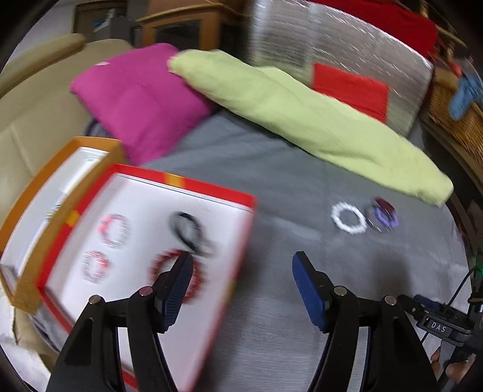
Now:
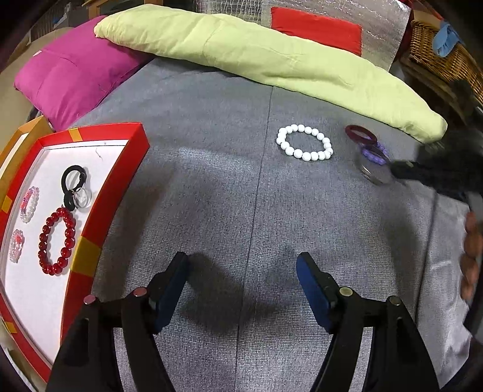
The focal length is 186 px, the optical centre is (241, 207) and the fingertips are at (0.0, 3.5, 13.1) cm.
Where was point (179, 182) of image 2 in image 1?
[277, 244]
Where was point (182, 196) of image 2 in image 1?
[280, 254]
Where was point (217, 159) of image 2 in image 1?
[298, 228]
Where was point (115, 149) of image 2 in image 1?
[225, 208]
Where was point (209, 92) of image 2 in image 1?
[281, 163]
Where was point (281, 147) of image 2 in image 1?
[335, 222]
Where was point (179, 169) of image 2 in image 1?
[275, 234]
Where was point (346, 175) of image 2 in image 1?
[373, 243]
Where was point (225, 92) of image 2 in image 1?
[292, 165]
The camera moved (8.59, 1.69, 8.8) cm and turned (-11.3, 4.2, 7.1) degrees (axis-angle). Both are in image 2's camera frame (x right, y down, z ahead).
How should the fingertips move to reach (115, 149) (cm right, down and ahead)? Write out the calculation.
Match in image 1: (225, 208)
Lens distortion: too large to triangulate
Depth by eye ≈ 16.1 cm
Right of the camera ≈ -13.7 cm
Down from the camera ≈ -6.2 cm
From the fingertips = (right, down, depth) − fingertips = (-13.7, -6.2, 16.1) − (0.0, 3.5, 13.1) = (-13.7, -9.7, 3.0) cm
Would the fingertips close on that exact spot? no
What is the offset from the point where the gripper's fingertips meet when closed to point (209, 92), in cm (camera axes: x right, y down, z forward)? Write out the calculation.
Match in image 1: (281, 163)
Lens distortion: too large to triangulate
Depth by eye ≈ 24.4 cm
Right of the camera ≈ -4.8 cm
Down from the camera ≈ -17.8 cm
From the fingertips = (right, down, depth) − fingertips = (-4.8, -17.8, 24.4) − (0.0, 3.5, 13.1) = (-4.8, -21.3, 11.3) cm
Would the fingertips close on that exact spot? no
